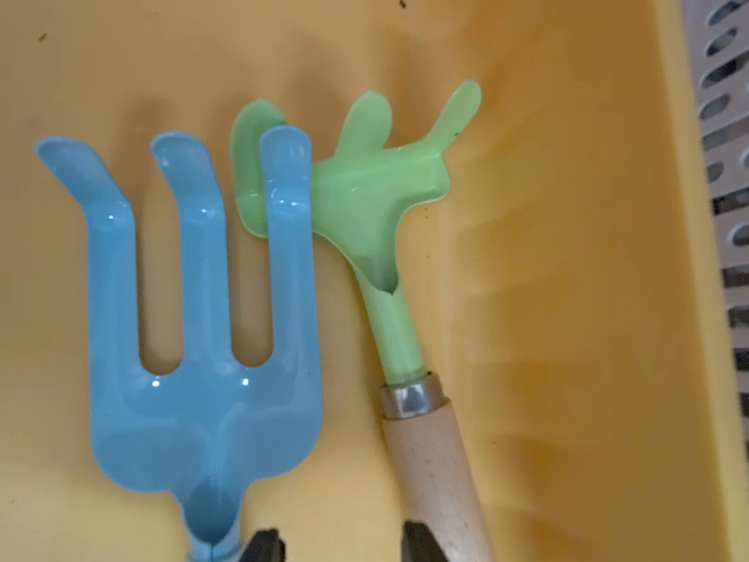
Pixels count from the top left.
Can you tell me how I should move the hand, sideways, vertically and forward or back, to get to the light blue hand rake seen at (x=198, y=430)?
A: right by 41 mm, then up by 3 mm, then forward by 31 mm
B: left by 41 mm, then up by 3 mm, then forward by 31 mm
B: left by 41 mm, then up by 3 mm, then forward by 31 mm
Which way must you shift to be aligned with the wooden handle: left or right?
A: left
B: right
B: right
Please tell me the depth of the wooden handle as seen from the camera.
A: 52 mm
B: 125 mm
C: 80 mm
B: 125 mm
